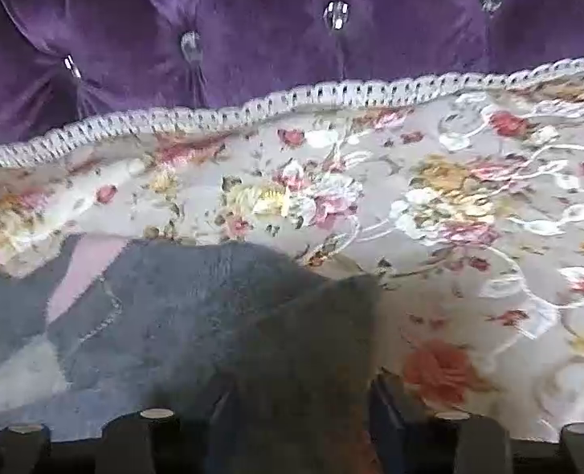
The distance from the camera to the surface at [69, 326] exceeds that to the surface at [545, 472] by 14.2 centimeters.
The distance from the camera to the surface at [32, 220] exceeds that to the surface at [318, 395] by 12.6 centimeters.
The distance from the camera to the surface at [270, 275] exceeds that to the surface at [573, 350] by 4.2 centimeters.
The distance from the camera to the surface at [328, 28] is 35.7 centimeters.
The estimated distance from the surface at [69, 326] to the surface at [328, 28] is 23.9 centimeters.
